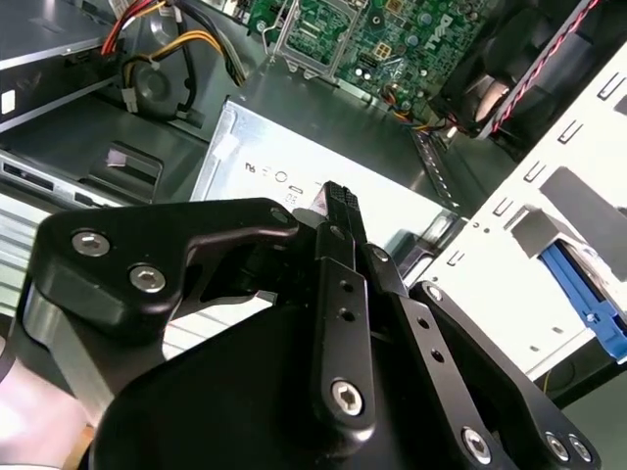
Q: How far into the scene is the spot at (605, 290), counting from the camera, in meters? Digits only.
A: 0.30
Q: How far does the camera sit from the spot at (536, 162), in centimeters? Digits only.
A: 18
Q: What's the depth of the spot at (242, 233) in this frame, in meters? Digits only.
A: 0.10
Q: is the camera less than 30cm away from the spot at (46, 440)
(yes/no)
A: No.
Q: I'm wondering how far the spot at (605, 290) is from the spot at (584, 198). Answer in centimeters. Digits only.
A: 8
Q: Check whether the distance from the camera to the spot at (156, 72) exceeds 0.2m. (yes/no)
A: Yes.
